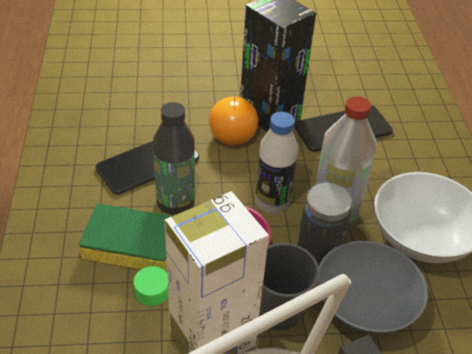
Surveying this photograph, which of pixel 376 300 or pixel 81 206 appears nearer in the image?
pixel 376 300

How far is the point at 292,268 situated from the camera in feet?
2.65

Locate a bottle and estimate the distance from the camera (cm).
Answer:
(276,164), 87.5 cm

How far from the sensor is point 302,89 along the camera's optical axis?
1040 millimetres

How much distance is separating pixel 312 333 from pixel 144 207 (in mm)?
371

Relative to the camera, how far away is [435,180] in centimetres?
94.1

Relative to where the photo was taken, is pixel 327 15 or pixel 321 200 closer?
pixel 321 200

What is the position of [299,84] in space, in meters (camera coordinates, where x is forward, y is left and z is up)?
(1.028, -0.098, 0.142)

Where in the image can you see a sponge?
[125,237]

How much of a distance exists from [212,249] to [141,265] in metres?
0.25

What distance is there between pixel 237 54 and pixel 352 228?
434 millimetres

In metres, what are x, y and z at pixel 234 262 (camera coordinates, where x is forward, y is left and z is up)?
(0.644, 0.001, -0.082)

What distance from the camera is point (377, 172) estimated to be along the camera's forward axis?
100.9 centimetres

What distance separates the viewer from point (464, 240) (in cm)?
90.3

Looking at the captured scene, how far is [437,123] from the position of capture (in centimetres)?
109.7

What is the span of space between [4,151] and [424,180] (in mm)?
1626

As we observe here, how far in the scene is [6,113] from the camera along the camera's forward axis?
233.8cm

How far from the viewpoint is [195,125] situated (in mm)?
1067

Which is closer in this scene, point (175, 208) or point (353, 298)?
point (353, 298)
